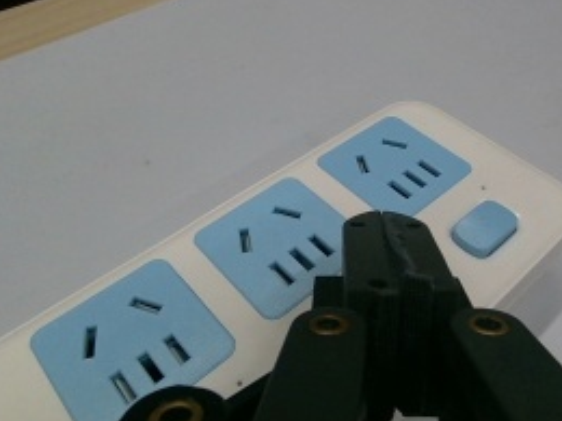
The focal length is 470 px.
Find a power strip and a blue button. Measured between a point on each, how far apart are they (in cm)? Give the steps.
Power strip: pixel (180, 320), depth ~ 10.6 cm
Blue button: pixel (487, 225), depth ~ 12.3 cm
Difference across the image ~ 7.8 cm
Depth difference = 12.3 - 10.6 = 1.7 cm
Total distance = sqrt(difference across the image**2 + depth difference**2) = sqrt(7.8**2 + 1.7**2) = 8.0 cm
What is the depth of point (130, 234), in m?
0.158
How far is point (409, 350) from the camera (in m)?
0.080
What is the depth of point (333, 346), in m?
0.068
